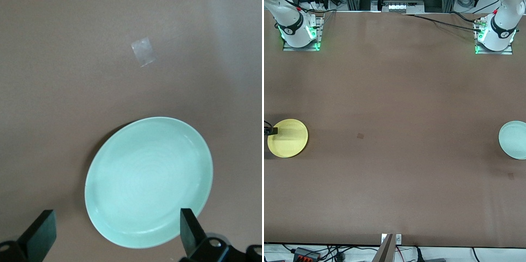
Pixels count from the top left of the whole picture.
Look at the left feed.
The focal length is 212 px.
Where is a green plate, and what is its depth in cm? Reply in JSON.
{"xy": [149, 180], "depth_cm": 29.4}
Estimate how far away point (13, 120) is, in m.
0.226
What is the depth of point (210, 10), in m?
0.279
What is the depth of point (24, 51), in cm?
21.7
